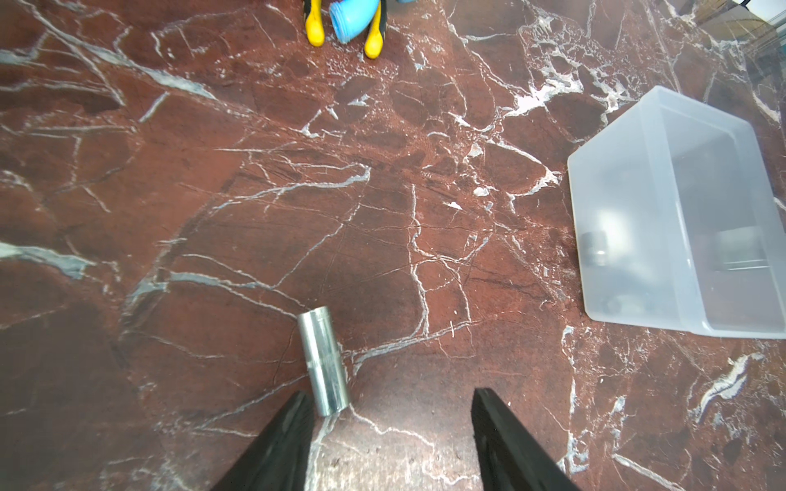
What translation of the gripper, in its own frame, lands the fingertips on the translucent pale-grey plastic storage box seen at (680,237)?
right 16.1 centimetres, up 2.2 centimetres, forward 7.6 centimetres
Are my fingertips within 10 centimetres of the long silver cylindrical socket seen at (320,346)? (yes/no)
yes
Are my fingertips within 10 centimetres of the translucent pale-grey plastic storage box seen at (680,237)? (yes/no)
no
